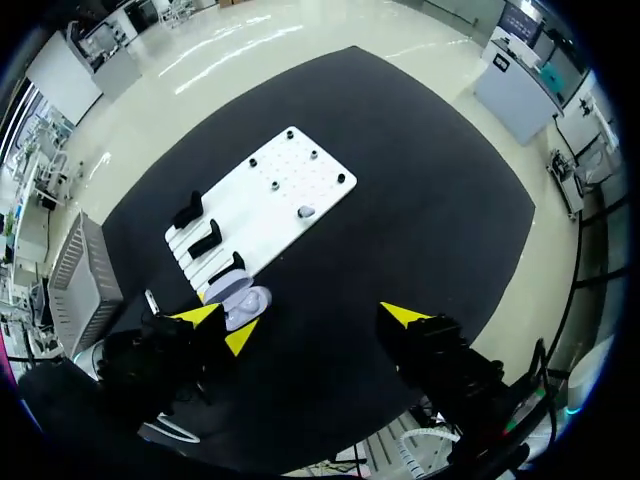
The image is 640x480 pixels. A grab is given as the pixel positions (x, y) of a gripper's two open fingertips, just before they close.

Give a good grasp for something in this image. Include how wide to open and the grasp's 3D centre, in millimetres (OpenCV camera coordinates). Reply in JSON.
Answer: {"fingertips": [[203, 233], [217, 253]], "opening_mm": 42, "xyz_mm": [-145, 15, 290]}

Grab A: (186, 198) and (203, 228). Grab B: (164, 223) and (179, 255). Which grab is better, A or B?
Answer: A

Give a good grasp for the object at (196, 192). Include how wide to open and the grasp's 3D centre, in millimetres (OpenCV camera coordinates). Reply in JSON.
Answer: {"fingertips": [[186, 204], [199, 225]], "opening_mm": 48, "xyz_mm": [-184, -30, 303]}

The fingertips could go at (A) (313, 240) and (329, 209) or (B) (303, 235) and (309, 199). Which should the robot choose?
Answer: B

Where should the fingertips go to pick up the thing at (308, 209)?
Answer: [[295, 218], [322, 214]]

